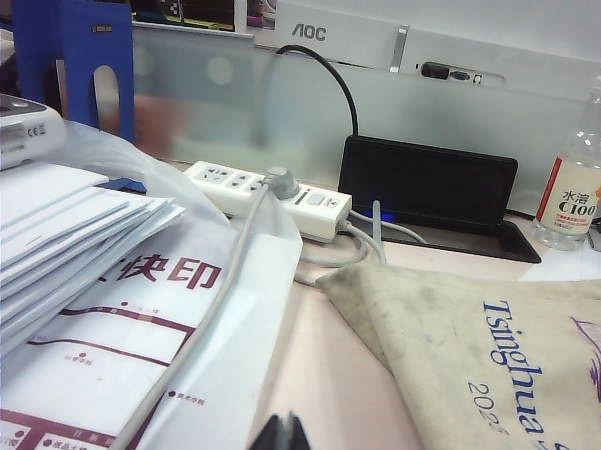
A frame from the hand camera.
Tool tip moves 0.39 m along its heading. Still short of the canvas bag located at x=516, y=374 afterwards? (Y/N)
N
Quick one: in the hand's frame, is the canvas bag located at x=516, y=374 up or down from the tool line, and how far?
0.144 m down
